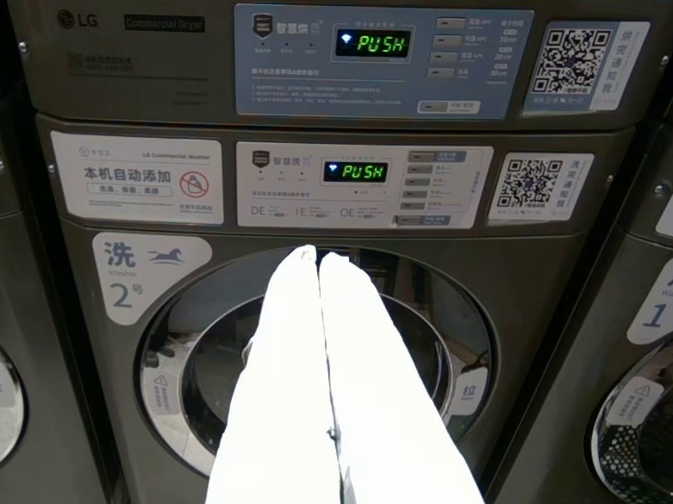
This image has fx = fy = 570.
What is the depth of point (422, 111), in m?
0.584
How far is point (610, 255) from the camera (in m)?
0.732
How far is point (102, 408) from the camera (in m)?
1.056
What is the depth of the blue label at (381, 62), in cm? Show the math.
Physical span ≈ 27.8 cm
Endpoints: (235, 59), (518, 65)
Span in pixels = √((518 − 235)² + (65 − 59)²) = 283 px
Distance = focal length × physical span ÷ span in pixels = 570 × 27.8 ÷ 283 = 56.0 cm
